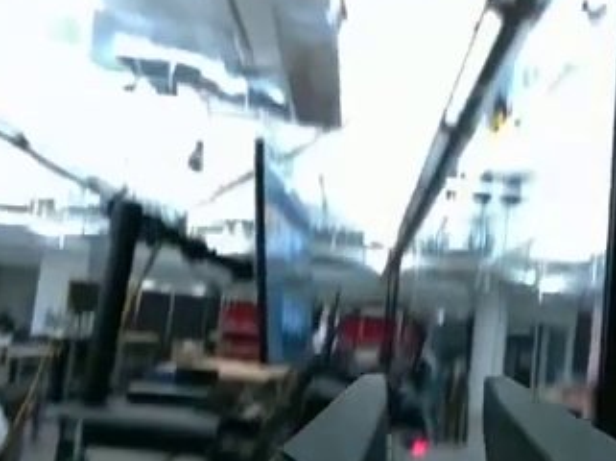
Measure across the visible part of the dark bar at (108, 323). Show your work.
Actual size: about 38.8 cm
Opposite edges: (95, 406), (129, 200)
Size in the image = sqrt((129 - 95)^2 + (406 - 200)^2) = 209 px
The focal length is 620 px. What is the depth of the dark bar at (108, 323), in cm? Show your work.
Distance = focal length * actual size / size in the image = 620 * 38.8 / 209 = 115.1 cm
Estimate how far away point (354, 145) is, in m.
3.69
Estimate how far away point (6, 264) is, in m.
4.05
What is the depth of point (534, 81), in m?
3.28
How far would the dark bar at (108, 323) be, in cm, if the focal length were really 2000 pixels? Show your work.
Distance = focal length * actual size / size in the image = 2000 * 38.8 / 209 = 371.3 cm
